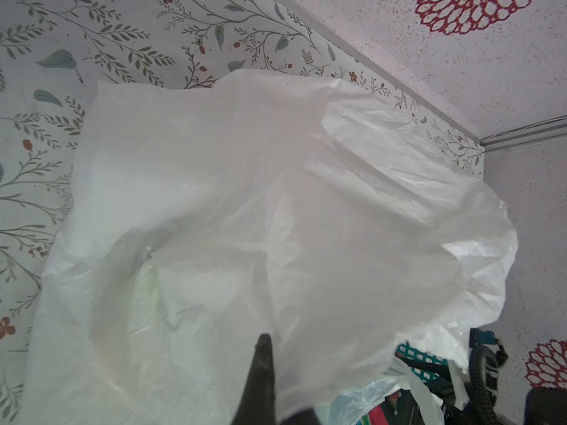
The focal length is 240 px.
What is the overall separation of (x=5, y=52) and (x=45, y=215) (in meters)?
0.151

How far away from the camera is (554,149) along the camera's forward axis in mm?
610

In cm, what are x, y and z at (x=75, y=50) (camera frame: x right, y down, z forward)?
(-22.2, -16.2, 24.7)

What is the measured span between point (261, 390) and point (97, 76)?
33.2cm

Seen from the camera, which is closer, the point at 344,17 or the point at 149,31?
the point at 149,31

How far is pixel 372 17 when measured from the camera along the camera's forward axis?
0.412m

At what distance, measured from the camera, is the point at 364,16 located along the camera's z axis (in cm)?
41.2

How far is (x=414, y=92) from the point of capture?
519 millimetres

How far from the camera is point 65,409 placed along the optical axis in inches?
8.21

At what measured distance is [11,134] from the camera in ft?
0.729

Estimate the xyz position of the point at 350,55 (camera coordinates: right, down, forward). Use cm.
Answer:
(12.1, -26.6, 43.1)

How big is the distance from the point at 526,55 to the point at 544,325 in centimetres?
55.3

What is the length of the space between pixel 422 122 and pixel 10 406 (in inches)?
28.62

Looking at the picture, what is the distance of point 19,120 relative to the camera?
225 millimetres

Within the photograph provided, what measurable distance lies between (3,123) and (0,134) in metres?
0.011

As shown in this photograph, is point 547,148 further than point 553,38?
Yes

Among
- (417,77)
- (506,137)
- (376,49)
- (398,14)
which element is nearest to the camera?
(398,14)

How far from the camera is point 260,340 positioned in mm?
87

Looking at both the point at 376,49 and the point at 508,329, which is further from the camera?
the point at 508,329

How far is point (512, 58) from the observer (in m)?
0.446

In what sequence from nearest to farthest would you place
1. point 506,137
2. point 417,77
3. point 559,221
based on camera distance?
point 417,77 < point 559,221 < point 506,137

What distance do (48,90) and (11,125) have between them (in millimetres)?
46

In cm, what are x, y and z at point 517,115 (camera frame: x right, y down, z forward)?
(56.3, -21.8, 58.0)
